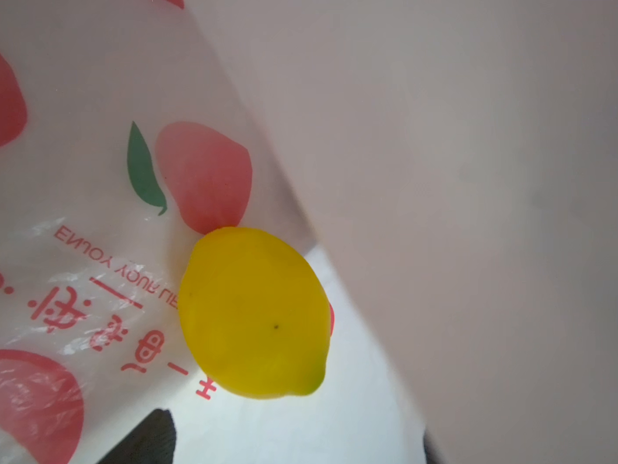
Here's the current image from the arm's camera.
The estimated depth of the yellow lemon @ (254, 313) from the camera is 12.7cm.
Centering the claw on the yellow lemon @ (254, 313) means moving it 1.9cm to the left and 1.2cm up.
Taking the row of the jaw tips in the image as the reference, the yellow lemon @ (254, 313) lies above it.
